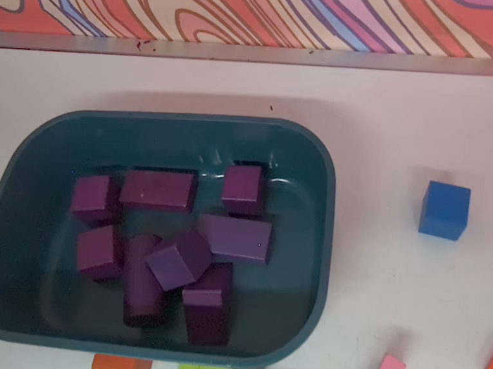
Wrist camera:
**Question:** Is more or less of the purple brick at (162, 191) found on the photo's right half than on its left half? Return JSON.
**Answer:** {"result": "less"}

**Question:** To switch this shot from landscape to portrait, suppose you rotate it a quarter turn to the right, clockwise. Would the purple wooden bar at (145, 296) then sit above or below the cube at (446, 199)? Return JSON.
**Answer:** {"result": "above"}

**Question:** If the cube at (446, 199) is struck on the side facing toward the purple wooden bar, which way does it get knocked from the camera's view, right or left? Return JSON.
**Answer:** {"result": "right"}

